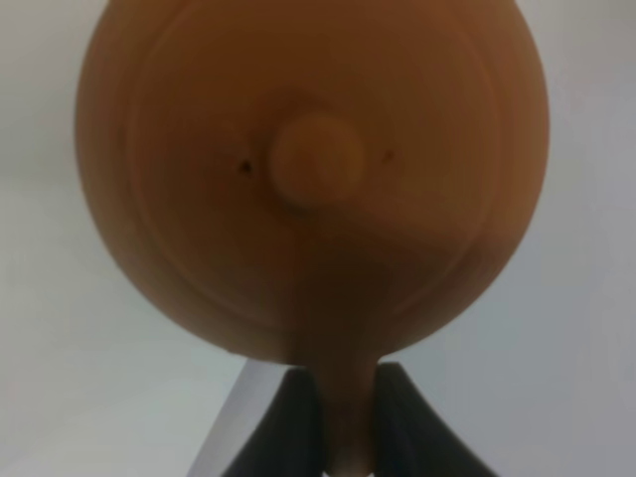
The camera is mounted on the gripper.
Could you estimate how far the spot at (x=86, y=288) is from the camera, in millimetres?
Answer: ~248 millimetres
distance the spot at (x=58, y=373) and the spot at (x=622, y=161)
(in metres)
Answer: ~0.315 metres
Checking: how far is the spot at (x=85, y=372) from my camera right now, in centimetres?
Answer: ~28.7 centimetres
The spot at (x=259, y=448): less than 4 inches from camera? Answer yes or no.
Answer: Yes
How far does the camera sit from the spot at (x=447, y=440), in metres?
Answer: ~0.087 metres
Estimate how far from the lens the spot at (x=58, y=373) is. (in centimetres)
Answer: ~27.3 centimetres
